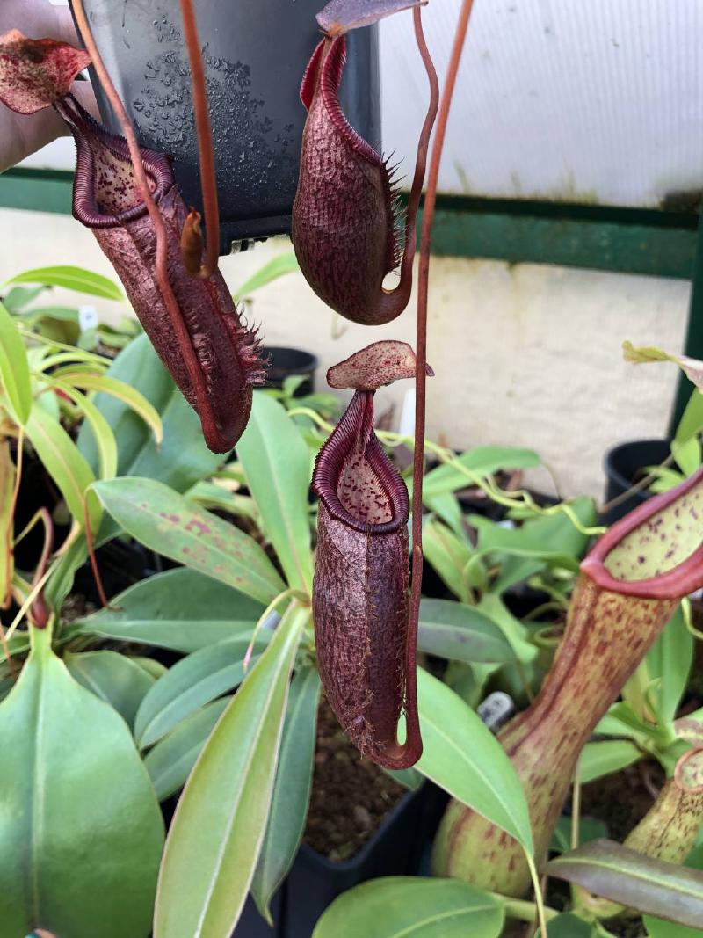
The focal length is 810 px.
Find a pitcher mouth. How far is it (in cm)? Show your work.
Location: (376, 459)
Edge pixels: (353, 396), (374, 534)
Size in the image = √((374 - 353)² + (534 - 396)²) = 140 px
True size ≈ 5.5 cm
Distance from the camera = focal length × true size / size in the image = 810 × 5.5 / 140 = 31.8 cm
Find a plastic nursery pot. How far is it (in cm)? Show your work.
Location: (629, 473)
Edge pixels: (603, 522), (648, 439)
Size in the image = √((648 - 603)² + (522 - 439)²) = 94 px
True size ≈ 8.9 cm
Distance from the camera = focal length × true size / size in the image = 810 × 8.9 / 94 = 76.7 cm
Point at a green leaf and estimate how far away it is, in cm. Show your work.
Location: (289, 789)
Edge pixels: (266, 919), (311, 668)
Size in the image = √((311 - 266)² + (919 - 668)²) = 255 px
True size ≈ 12.9 cm
Distance from the camera = focal length × true size / size in the image = 810 × 12.9 / 255 = 41.0 cm
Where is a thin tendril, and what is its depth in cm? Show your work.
Location: (471, 475)
Edge pixels: (293, 407), (603, 531)
Size in the image = √((603 - 293)² + (531 - 407)²) = 334 px
True size ≈ 24.5 cm
Distance from the camera = focal length × true size / size in the image = 810 × 24.5 / 334 = 59.4 cm
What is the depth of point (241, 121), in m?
0.275
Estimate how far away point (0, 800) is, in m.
0.376
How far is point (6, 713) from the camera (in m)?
0.403
